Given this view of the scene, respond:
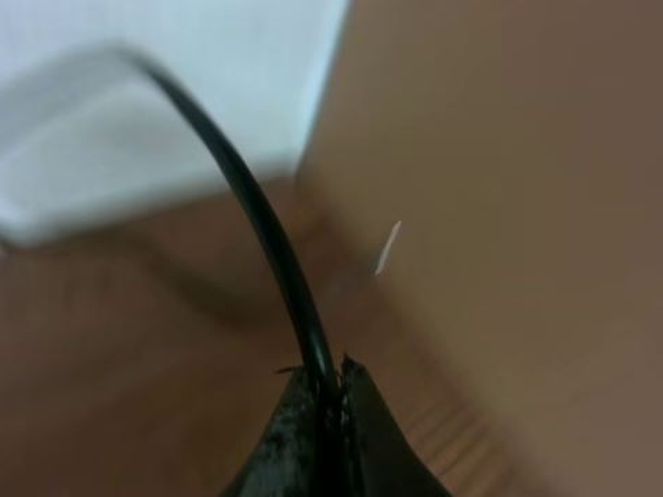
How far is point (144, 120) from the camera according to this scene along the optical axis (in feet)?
0.902

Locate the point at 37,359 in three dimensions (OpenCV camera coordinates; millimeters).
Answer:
(-176, 67, 263)

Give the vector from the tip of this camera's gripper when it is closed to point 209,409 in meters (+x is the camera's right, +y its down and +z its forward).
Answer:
(-0.073, 0.066, 0.181)

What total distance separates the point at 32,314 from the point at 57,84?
145 mm

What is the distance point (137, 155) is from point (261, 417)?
0.189 meters

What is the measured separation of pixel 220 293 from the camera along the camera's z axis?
32.6cm

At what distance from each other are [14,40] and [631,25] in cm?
25.9

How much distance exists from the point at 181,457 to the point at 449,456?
171mm

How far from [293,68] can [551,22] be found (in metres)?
0.175

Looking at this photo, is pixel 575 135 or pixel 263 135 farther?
pixel 263 135

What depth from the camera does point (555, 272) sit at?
225mm

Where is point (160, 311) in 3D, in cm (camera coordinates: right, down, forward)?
(-11.7, 4.3, 30.5)

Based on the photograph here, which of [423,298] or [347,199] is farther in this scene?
[347,199]

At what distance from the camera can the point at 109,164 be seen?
0.937ft

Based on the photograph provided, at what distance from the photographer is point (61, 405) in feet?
0.830

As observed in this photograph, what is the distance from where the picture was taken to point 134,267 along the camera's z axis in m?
0.318

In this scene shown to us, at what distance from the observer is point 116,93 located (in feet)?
0.819

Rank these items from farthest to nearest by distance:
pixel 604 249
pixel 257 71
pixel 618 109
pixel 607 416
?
pixel 257 71 → pixel 607 416 → pixel 604 249 → pixel 618 109

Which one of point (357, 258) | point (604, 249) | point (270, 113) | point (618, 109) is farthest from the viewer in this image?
point (357, 258)

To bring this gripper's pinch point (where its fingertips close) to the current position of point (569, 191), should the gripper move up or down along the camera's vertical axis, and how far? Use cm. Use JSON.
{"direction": "up", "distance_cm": 6.1}

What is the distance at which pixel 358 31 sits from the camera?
27.4 centimetres

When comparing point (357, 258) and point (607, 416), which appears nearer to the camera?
point (607, 416)

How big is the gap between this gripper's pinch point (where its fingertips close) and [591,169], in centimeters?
16.7

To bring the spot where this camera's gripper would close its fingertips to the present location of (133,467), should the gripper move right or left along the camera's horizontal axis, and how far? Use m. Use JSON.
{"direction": "left", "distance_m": 0.108}

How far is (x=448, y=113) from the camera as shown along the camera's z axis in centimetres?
24.3

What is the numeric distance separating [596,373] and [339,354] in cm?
15.9

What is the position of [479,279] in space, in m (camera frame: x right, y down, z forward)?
(0.087, 0.018, 0.264)
